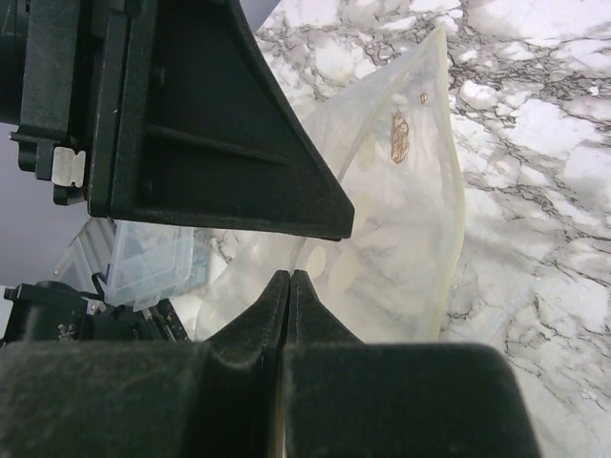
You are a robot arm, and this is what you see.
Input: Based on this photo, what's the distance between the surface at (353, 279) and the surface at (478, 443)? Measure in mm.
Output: 301 millimetres
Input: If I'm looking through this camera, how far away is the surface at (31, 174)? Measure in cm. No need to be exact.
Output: 55 centimetres
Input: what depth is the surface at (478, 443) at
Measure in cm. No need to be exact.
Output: 3 centimetres
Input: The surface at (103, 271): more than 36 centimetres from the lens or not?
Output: Yes
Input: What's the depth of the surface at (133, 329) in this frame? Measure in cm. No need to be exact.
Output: 44 centimetres
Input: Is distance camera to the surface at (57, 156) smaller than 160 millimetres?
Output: Yes
